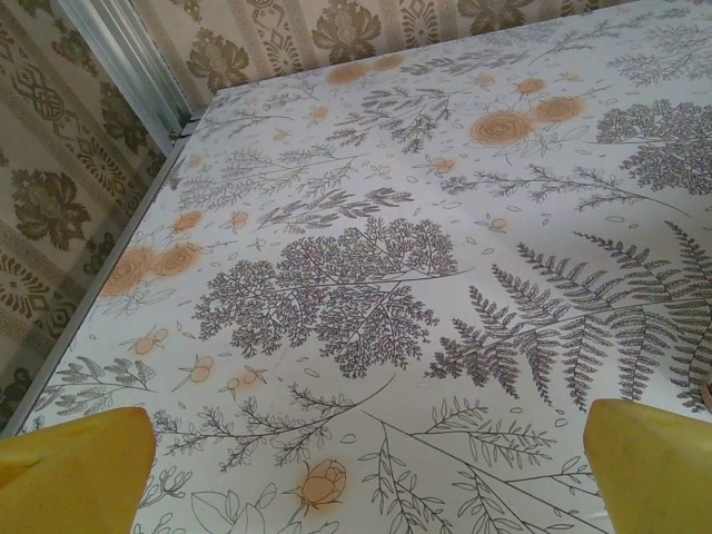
At what distance from the camera does point (340,429) appear?
1) 50.8 cm
2) 11.7 cm
3) 19.1 cm
4) 31.2 cm
Answer:
3
At what distance from the camera does point (356,238) appear?
1) 12.6 cm
2) 38.8 cm
3) 26.6 cm
4) 18.3 cm
Answer:
3
At what distance from the camera does point (0,253) appear?
1) 31.5 cm
2) 9.9 cm
3) 17.7 cm
Answer:
1
At what distance from the camera does point (239,258) appear?
1) 69.1 cm
2) 44.1 cm
3) 28.2 cm
4) 18.0 cm
Answer:
3
At what distance from the camera does point (258,398) appear?
1) 21.2 cm
2) 12.3 cm
Answer:
1
At what distance from the camera does point (516,466) appear?
1) 27.7 cm
2) 16.5 cm
Answer:
2
Is point (97,284) more distant from the camera than 20 cm?
1) Yes
2) No
Answer:
1
how far apart point (239,258) and point (356,238)
1) 7.9 cm
2) 15.3 cm
Answer:
1
